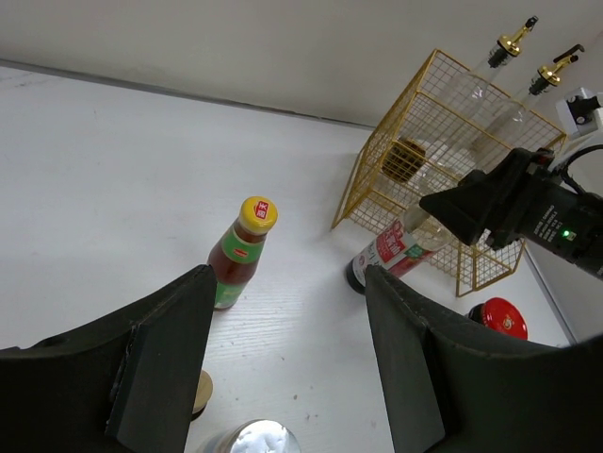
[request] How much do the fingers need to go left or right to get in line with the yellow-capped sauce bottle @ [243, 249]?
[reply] Left 51 mm
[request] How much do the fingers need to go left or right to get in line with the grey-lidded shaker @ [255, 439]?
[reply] Left 29 mm
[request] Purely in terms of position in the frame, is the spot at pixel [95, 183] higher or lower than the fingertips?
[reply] Higher
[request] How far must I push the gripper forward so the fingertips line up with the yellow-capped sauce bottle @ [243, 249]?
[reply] 124 mm
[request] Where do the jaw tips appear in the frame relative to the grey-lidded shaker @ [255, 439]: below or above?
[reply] Above
